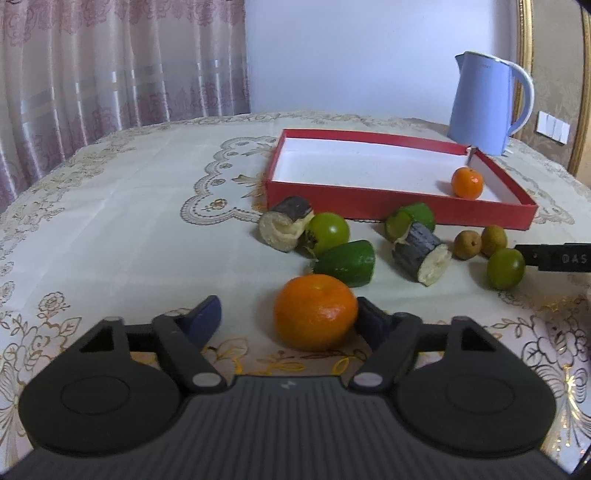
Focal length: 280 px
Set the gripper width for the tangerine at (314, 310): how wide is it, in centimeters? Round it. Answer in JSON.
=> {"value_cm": 4}
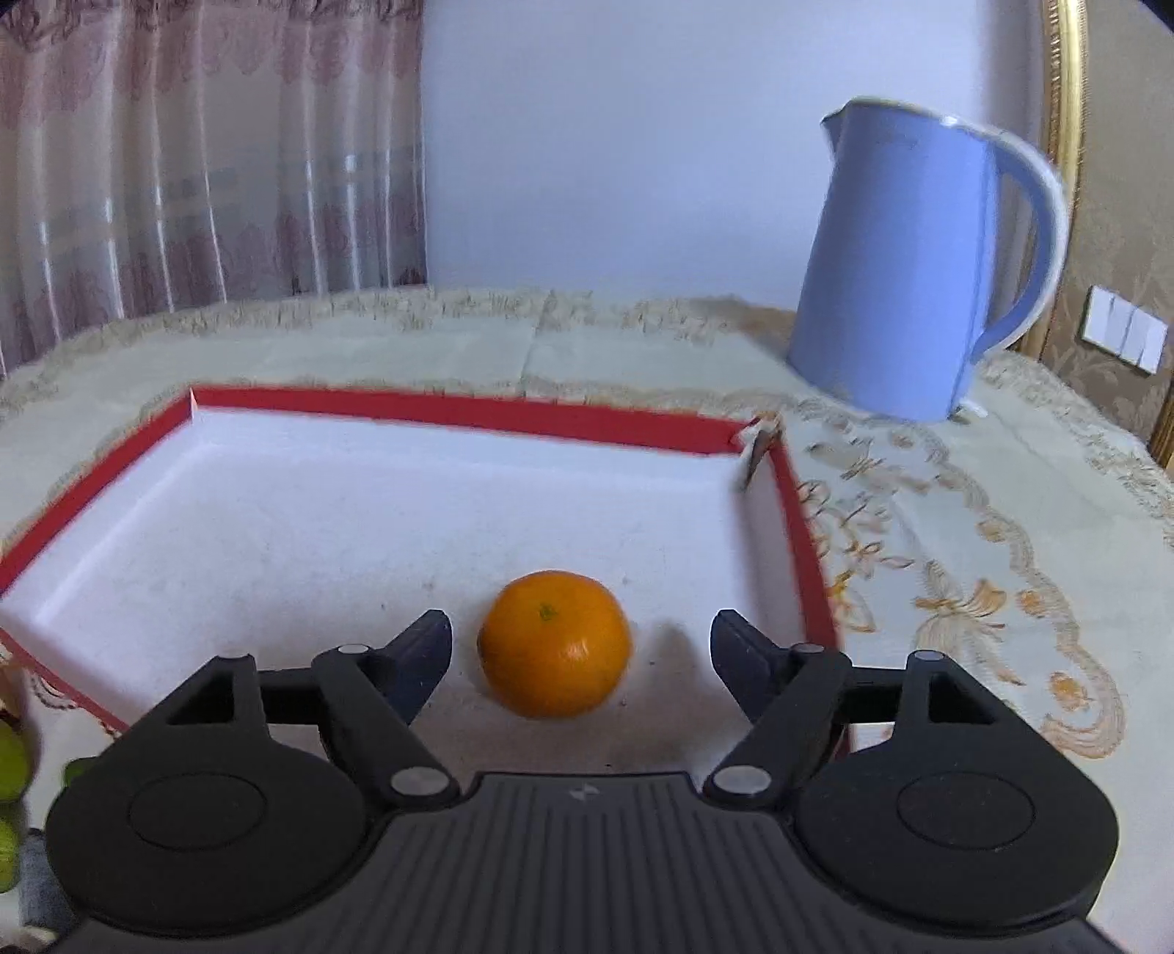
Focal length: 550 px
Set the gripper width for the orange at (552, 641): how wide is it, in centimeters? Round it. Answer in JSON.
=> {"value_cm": 4}
